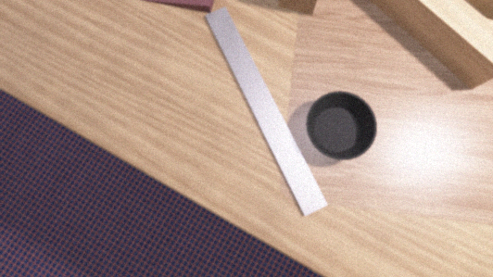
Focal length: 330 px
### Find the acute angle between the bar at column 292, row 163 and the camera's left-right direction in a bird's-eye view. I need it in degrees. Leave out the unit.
65

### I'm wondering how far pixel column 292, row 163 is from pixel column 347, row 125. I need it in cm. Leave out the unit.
7.5

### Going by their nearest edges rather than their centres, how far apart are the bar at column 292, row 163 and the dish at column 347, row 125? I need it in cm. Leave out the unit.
1.8

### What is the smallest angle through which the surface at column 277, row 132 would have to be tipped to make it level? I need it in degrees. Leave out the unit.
0

